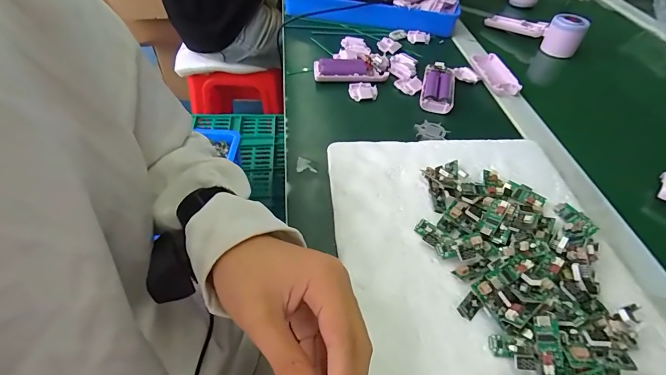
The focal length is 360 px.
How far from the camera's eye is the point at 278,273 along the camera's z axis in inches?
8.76

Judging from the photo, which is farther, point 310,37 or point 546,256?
point 310,37

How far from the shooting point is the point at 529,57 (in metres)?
0.66

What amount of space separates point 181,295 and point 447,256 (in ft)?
0.71

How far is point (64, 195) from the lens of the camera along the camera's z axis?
0.20 meters

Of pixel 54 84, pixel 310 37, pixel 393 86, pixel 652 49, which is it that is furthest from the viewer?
pixel 652 49

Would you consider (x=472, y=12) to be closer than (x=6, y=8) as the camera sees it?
No

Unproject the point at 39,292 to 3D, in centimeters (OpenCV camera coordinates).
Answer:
(-15.5, 5.6, 18.8)

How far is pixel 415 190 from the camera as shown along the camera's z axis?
0.36 m

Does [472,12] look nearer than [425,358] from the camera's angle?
No

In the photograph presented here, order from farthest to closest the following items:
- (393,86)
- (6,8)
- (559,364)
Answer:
(393,86) → (559,364) → (6,8)

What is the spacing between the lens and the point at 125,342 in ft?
0.77

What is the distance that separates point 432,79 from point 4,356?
1.689 feet

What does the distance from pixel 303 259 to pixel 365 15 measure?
0.53 meters

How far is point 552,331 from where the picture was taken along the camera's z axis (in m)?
0.24

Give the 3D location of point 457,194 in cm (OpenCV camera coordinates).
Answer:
(11.8, 0.6, 33.8)

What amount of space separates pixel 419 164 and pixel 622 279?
201mm

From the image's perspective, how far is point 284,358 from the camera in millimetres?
202

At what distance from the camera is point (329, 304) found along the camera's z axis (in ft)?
0.68

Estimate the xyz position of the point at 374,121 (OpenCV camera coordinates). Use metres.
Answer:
(0.055, -0.088, 0.474)

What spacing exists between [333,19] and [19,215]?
583mm

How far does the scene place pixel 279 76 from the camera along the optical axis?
1.05 metres

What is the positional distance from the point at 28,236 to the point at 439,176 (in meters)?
0.32
